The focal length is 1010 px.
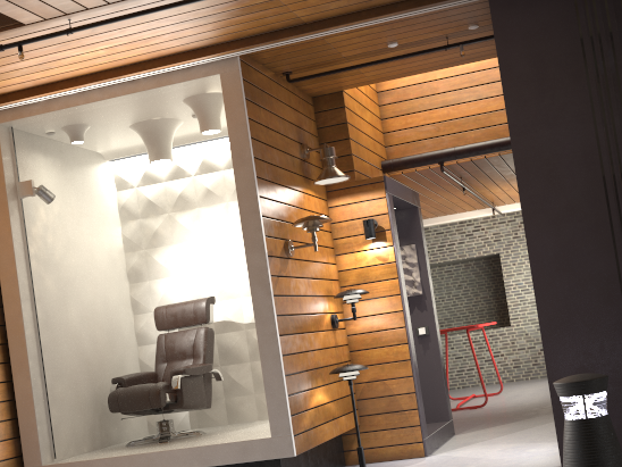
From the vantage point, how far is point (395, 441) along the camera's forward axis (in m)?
8.08

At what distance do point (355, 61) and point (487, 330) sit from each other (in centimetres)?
891

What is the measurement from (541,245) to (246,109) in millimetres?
2154

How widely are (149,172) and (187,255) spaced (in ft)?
2.65

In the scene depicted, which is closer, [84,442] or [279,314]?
[279,314]

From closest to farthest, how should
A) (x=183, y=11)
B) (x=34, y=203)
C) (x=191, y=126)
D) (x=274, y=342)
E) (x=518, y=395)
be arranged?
(x=183, y=11), (x=274, y=342), (x=34, y=203), (x=191, y=126), (x=518, y=395)

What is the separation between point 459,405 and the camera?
11.9 meters

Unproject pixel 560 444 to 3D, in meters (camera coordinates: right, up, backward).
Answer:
(1.56, -1.32, -6.18)

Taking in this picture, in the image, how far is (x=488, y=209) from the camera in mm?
14104

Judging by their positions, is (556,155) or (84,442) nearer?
(556,155)

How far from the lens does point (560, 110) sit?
631 centimetres

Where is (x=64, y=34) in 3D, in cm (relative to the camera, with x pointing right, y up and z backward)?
(-141, 113, -587)

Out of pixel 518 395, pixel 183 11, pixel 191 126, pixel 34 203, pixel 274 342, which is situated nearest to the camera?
pixel 183 11

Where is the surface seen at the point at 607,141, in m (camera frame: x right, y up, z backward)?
(1.50, 0.47, -5.07)

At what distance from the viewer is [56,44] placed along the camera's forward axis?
6266 millimetres

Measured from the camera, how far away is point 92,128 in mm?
7869

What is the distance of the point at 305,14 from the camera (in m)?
6.33

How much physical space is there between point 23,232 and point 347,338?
2.69 metres

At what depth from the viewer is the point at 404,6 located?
6.33m

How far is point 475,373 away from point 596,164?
9.85 m

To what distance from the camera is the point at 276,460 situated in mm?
6764

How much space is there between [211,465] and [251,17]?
2.92m

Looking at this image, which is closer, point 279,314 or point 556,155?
point 556,155
